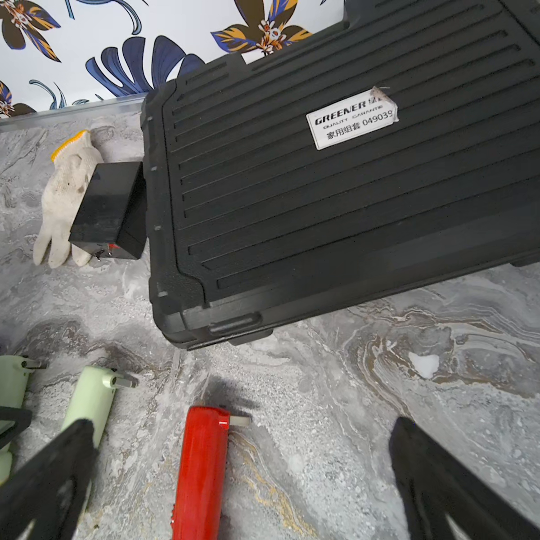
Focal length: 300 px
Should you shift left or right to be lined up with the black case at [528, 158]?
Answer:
right
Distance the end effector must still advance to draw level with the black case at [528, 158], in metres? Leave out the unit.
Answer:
0.144
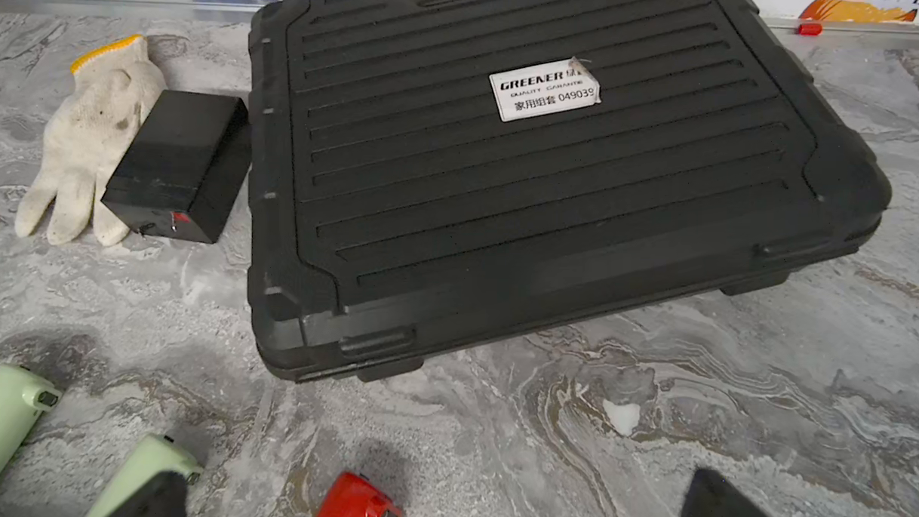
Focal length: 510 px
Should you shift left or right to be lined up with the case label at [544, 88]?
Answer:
right
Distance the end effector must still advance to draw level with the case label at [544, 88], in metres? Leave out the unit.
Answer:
0.268
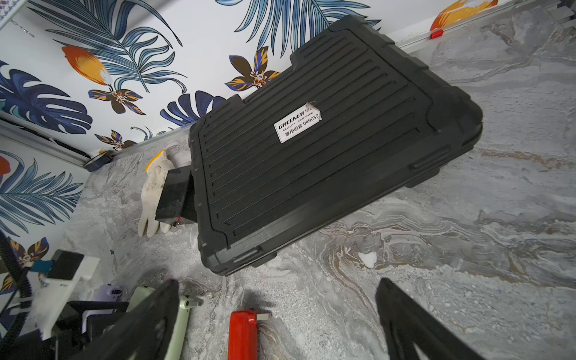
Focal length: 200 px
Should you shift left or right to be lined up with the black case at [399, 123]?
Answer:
right
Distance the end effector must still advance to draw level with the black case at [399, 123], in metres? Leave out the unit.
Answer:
0.168
